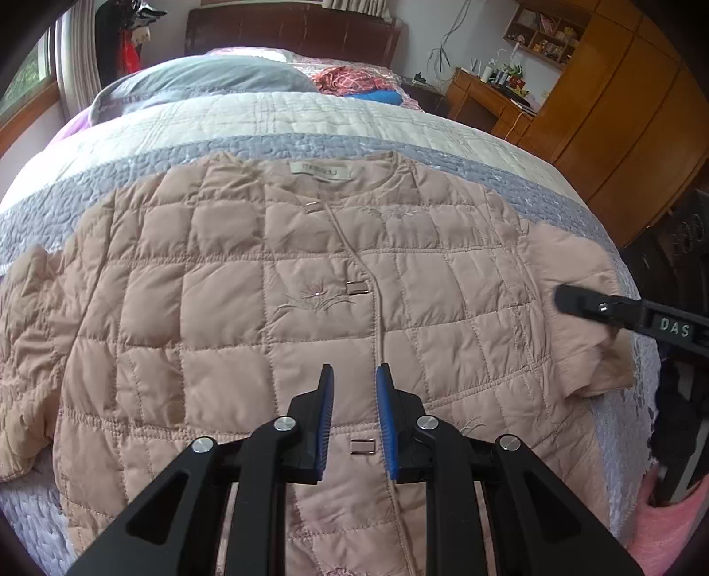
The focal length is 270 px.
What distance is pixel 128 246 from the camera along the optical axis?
0.162 metres

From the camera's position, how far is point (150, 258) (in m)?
0.166

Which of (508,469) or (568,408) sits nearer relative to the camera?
(508,469)

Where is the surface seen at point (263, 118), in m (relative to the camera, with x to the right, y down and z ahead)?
(-0.134, -0.273, 0.324)

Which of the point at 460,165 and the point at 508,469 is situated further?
the point at 460,165

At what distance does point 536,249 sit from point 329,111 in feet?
1.247

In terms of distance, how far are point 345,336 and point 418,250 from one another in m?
0.114

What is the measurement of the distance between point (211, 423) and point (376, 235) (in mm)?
203

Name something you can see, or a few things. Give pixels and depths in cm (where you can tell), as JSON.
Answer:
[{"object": "wooden wardrobe", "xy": [621, 110]}, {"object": "dark headboard", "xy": [292, 31]}, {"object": "grey pillow", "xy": [208, 79]}, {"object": "beige quilted jacket", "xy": [275, 310], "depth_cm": 18.9}, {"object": "bed", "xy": [309, 119], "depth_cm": 34.5}]

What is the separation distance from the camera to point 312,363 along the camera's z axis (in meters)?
0.175

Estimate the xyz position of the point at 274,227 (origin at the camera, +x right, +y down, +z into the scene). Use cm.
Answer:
(-6.5, -6.2, 21.4)

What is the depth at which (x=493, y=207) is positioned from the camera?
30.4cm

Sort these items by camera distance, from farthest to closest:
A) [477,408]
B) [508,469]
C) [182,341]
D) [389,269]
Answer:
[389,269] > [477,408] > [182,341] > [508,469]

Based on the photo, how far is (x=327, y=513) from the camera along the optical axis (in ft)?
0.429

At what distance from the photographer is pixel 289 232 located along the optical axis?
0.217 meters

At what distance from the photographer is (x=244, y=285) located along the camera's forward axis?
7.40 inches

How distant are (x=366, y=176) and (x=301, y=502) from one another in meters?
0.307

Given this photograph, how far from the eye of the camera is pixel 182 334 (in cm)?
15.8
